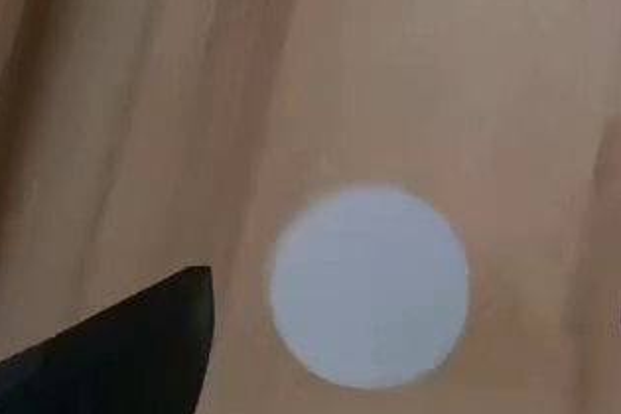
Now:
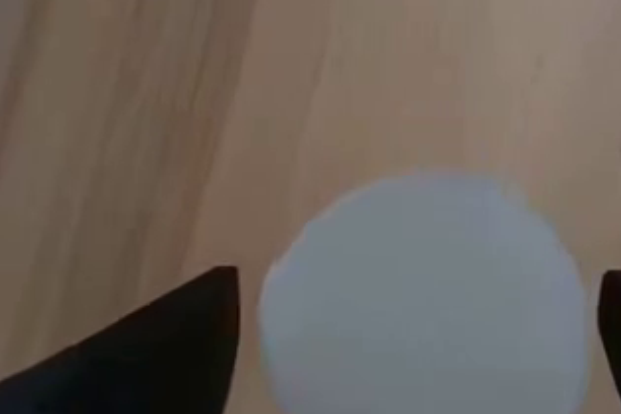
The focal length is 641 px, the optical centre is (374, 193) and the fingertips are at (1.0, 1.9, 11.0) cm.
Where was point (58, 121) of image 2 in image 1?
[145, 173]
